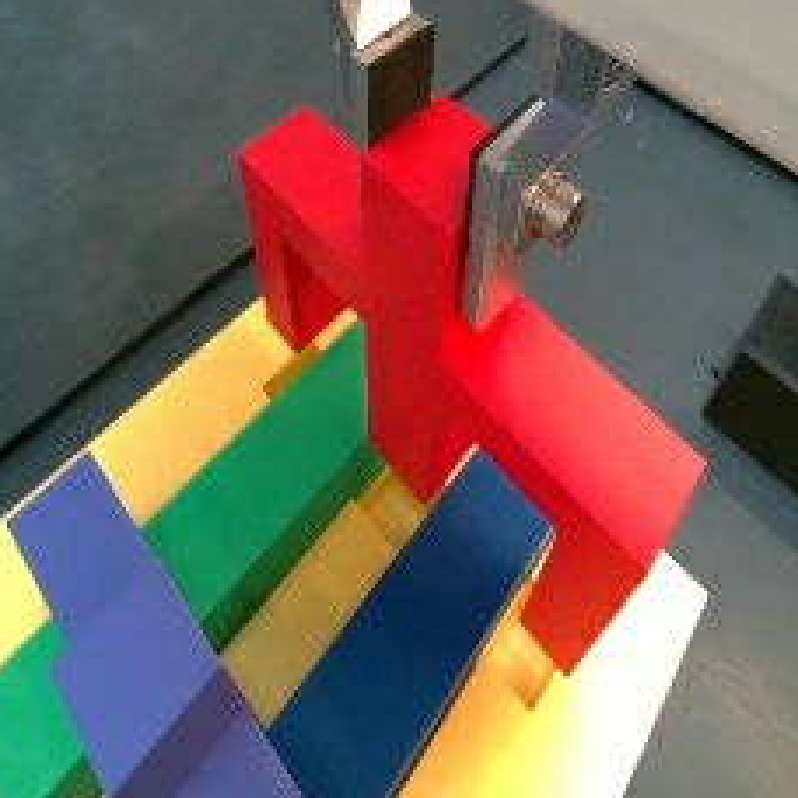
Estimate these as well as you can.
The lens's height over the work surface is twenty-seven centimetres.
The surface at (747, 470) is zero centimetres above the work surface.
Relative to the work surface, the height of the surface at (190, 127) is six centimetres.
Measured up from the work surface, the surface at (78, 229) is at five centimetres.
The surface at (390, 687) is eight centimetres above the work surface.
